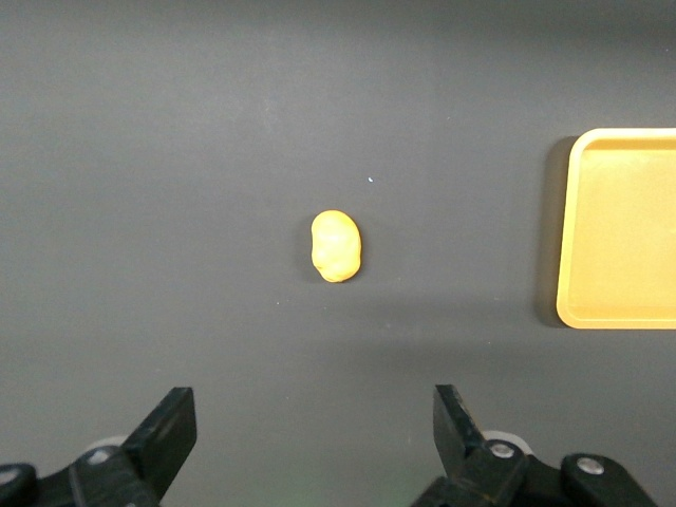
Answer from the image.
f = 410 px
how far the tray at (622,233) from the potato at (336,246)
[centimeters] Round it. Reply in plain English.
About 39 cm, straight-line.
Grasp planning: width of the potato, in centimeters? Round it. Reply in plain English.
About 6 cm, judging by the image.
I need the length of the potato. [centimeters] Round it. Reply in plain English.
I'd put the potato at 9 cm.
